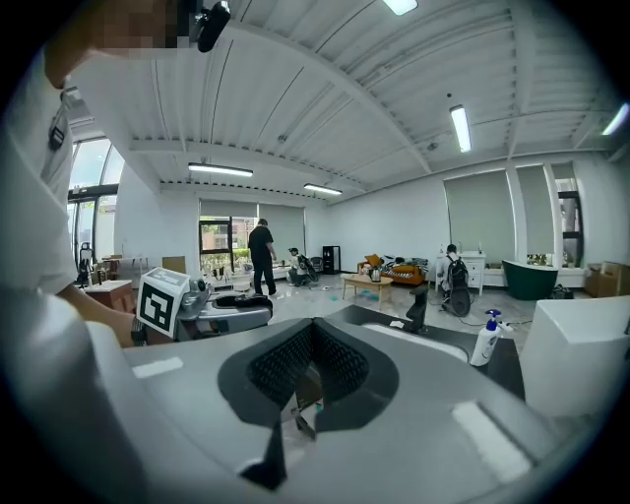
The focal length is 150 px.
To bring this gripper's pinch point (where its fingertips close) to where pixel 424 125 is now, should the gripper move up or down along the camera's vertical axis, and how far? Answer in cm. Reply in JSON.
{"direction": "up", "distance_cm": 198.2}

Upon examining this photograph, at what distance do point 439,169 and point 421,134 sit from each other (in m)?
1.329

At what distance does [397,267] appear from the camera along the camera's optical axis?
131.53 inches

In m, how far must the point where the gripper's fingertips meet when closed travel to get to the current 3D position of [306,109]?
2.395

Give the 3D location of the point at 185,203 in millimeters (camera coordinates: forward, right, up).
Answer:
(3264, -3593, 1197)

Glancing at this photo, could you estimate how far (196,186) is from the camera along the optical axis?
3305mm

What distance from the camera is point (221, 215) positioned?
399.7 cm

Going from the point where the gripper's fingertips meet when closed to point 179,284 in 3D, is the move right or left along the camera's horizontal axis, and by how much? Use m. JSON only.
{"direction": "left", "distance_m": 0.183}

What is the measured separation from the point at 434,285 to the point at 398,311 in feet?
5.887

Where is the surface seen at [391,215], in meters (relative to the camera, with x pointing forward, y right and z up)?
(4.013, 2.225, 0.915)

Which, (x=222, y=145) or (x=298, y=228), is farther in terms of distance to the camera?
(x=298, y=228)

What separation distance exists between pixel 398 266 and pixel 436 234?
1.288m

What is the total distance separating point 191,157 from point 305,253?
14.651 feet

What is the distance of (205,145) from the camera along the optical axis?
1.875m

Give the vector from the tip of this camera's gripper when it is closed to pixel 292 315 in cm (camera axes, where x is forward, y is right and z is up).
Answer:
(222.5, -36.4, -110.2)

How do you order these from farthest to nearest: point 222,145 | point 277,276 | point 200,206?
1. point 277,276
2. point 200,206
3. point 222,145

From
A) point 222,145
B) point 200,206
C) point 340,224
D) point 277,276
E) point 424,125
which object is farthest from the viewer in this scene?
point 340,224

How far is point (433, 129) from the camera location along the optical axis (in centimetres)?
167.3

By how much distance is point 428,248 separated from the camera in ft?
10.682

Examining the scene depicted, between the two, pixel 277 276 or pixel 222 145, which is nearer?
pixel 222 145

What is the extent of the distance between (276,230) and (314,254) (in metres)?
1.699

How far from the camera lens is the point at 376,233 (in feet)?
14.539

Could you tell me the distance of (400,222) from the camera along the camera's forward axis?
382.5 cm

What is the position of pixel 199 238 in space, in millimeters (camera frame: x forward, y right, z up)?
(3613, -3303, 218)

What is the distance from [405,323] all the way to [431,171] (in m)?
3.897

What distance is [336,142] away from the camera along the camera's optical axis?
2324mm

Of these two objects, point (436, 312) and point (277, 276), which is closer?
point (436, 312)
